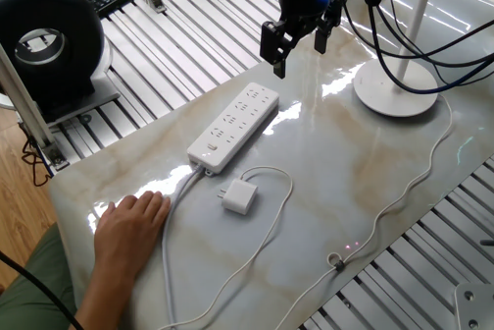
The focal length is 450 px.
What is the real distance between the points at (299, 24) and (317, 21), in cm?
3.1
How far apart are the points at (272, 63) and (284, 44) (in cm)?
4.0
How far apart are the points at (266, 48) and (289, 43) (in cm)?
3.6
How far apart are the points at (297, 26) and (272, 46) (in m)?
0.049
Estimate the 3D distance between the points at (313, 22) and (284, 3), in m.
0.068
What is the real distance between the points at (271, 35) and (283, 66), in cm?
7.1
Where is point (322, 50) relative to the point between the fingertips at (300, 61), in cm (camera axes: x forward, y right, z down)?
0.8, 3.8, -2.0
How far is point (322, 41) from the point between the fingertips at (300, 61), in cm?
4.8
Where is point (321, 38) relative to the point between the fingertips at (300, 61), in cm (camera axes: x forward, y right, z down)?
-0.4, 3.3, -3.6
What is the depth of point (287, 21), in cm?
64.7
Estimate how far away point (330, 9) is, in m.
0.711
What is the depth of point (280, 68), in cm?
70.8
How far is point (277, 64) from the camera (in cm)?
69.8
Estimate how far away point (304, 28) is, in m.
0.667
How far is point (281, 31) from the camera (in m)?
0.687
